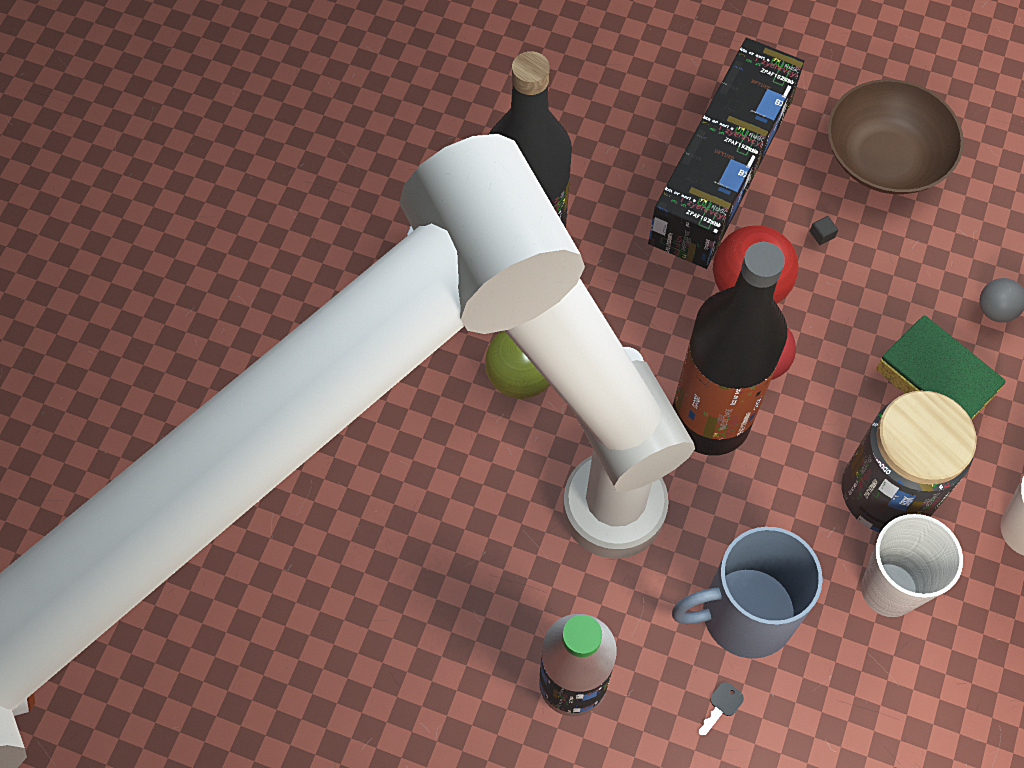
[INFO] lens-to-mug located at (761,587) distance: 4.1 ft
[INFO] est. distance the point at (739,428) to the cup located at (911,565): 0.6 ft
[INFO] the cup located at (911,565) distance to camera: 4.1 ft
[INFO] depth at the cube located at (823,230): 4.6 ft
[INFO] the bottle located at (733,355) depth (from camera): 3.8 ft
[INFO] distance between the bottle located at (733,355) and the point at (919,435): 0.6 ft
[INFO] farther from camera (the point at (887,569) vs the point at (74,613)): the point at (887,569)
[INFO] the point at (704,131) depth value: 4.5 ft
